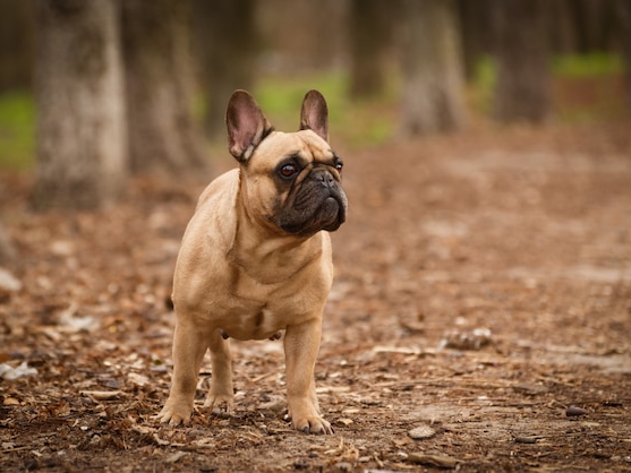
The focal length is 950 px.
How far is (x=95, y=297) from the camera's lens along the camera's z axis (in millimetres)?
8596

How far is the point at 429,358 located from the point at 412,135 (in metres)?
15.1

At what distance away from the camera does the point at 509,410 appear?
555cm

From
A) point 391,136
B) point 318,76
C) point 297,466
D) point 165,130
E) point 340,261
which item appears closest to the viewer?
point 297,466

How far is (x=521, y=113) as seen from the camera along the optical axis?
23437mm

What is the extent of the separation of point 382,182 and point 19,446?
11393mm

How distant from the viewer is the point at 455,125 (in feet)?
70.5

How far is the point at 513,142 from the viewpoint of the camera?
20.0m

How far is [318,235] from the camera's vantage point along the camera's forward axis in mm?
5254

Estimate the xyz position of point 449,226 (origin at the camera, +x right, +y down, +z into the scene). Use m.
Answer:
(1.78, -0.13, 12.69)

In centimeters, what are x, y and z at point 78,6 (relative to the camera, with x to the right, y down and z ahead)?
(-293, -285, 1176)

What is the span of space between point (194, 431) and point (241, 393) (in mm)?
1012

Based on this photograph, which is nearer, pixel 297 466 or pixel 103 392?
pixel 297 466

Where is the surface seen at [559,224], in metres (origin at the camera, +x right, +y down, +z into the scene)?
(3.28, -0.16, 12.81)

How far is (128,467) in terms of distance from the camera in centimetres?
438

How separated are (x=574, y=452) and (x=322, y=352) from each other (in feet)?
8.85

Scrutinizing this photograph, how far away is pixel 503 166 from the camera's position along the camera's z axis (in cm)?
1707

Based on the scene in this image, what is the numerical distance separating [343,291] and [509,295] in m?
1.58

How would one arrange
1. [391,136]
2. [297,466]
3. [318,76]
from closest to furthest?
[297,466], [391,136], [318,76]

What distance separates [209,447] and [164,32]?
433 inches

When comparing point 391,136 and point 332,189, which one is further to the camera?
point 391,136

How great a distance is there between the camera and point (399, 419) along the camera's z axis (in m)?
5.34

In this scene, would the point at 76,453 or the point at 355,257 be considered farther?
the point at 355,257
